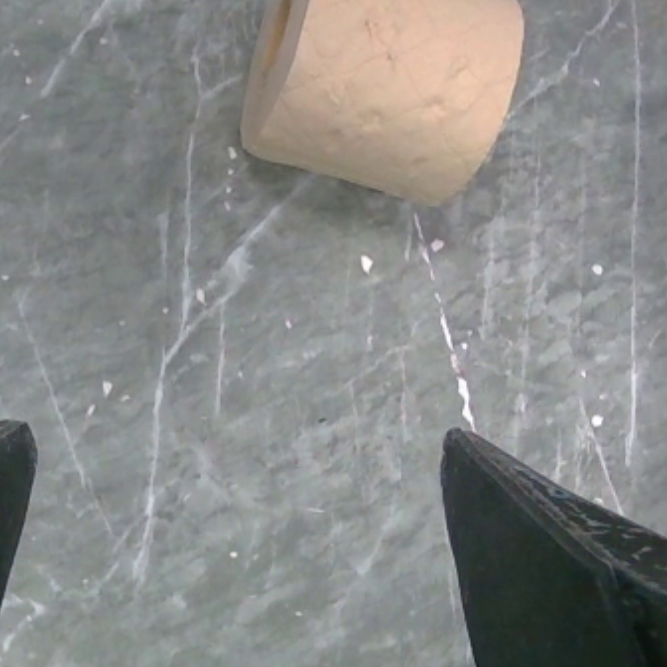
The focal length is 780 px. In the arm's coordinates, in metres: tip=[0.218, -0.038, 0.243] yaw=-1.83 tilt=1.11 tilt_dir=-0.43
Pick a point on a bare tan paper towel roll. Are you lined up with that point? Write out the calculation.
Bare tan paper towel roll: pixel (384, 66)
Going straight down, the gripper lands at: (117, 490)
Offset right in the image ~ 0.099 m
Offset up in the image ~ 0.186 m
Image right, in the arm's axes = (cos(yaw), sin(yaw)) = (cos(-1.83), sin(-1.83)) = (-0.256, -0.967)
Image up, in the arm's axes = (-sin(yaw), cos(yaw)) = (0.967, -0.256)
Move = offset right * image right + offset up * image up = 0.099 * (-0.256, -0.967) + 0.186 * (0.967, -0.256) = (0.155, -0.143) m
Goal = tip + move = (0.218, -0.038) + (0.155, -0.143) = (0.373, -0.181) m
Distance to move = sqrt(0.155**2 + (-0.143)**2) = 0.211 m
Lined up (within 0.02 m)? 0.211 >= 0.02, so no
